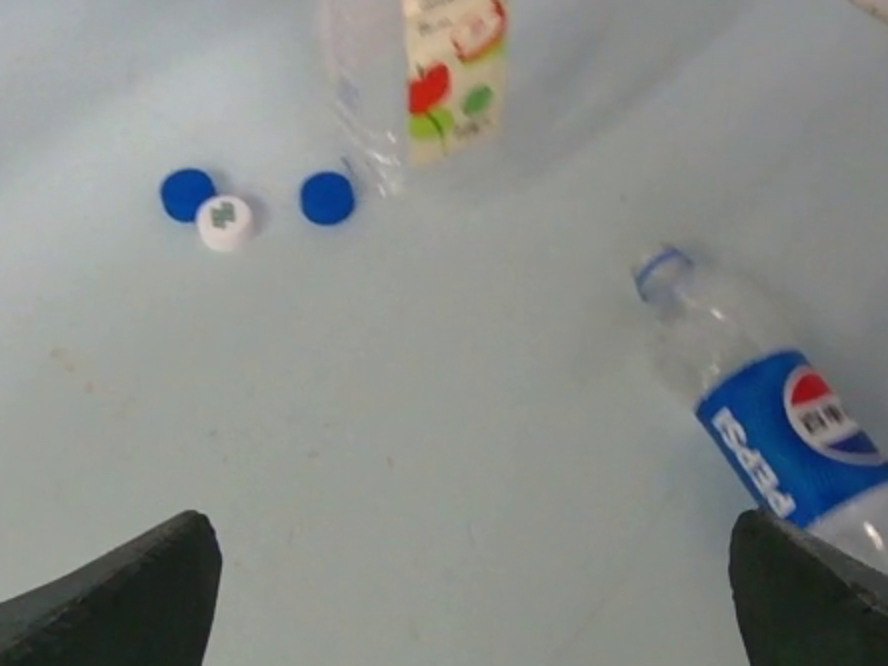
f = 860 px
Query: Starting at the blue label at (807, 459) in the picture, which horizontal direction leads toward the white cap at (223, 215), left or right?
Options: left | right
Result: left
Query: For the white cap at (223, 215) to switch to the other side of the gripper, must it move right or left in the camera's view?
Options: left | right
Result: right
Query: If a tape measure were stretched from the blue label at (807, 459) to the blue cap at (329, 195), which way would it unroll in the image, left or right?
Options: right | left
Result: left
